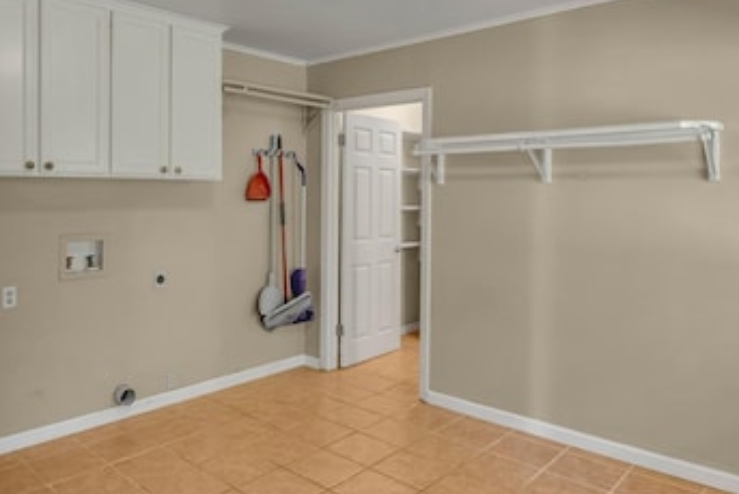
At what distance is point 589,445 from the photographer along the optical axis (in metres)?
3.68

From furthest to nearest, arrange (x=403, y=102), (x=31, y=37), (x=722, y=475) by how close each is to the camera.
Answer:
(x=403, y=102)
(x=722, y=475)
(x=31, y=37)

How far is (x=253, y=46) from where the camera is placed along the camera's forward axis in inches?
166

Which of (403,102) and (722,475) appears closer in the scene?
(722,475)

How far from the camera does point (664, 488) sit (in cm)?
331

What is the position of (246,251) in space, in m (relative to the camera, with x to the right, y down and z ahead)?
(-0.94, 0.02, 4.43)

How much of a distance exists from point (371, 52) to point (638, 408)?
2780 millimetres

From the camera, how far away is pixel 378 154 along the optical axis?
5.15m

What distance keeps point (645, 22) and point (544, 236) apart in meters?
1.25

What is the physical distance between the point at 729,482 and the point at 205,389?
296 centimetres

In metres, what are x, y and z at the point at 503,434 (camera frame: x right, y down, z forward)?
(0.75, 1.09, 3.85)

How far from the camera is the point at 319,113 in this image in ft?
15.5

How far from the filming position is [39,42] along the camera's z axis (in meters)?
2.74

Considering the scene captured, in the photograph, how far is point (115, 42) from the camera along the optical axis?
3.08m

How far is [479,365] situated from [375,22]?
2.25 meters

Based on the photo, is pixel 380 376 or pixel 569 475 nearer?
pixel 569 475

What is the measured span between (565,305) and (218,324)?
2.25 meters

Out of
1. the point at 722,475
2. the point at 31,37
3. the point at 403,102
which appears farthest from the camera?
the point at 403,102

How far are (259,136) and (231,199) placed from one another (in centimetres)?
54

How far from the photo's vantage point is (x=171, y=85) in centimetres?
341

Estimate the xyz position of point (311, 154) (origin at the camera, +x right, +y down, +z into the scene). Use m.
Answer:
(-0.49, -0.75, 4.78)

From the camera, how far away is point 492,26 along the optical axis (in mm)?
3793

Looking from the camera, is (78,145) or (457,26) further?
(457,26)
